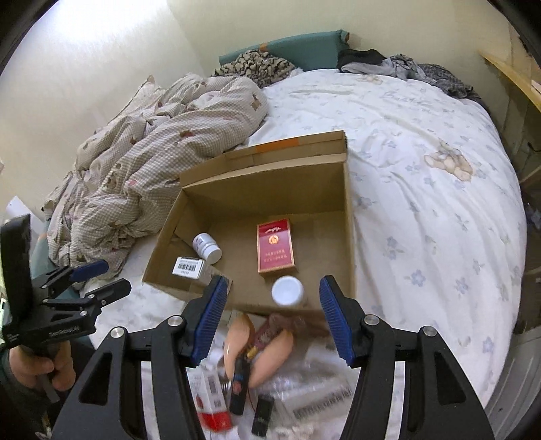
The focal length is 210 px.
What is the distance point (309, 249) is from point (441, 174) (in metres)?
0.282

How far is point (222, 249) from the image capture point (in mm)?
368

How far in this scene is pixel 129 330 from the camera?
0.315 meters

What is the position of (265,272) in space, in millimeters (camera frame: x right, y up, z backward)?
(-8, -67, -291)

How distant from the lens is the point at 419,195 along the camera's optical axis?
27.3 cm

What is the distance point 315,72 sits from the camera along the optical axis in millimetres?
779

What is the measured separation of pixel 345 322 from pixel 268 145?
43.2 cm

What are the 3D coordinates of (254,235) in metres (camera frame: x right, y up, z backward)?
(-0.030, -0.017, -0.360)

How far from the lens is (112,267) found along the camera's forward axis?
15.96 inches

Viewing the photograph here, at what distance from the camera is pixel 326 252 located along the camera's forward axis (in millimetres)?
295

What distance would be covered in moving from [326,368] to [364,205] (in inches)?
9.51

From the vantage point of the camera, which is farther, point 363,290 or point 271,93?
point 271,93

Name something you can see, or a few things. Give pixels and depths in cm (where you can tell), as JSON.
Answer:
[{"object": "open cardboard box", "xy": [346, 217]}, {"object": "crumpled checked duvet", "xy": [152, 169], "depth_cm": 37.7}, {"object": "black stick", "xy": [239, 386], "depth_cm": 17.8}, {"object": "silver barcode box", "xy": [188, 267], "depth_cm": 26.9}, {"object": "red pack", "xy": [275, 245], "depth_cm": 30.4}, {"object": "red-white box", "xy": [211, 399], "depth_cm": 17.7}]

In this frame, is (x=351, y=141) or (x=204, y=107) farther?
(x=204, y=107)

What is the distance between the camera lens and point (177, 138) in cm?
41.5

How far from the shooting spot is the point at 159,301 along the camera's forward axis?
340mm

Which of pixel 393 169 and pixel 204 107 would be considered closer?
pixel 393 169

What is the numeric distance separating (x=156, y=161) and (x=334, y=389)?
0.496 metres
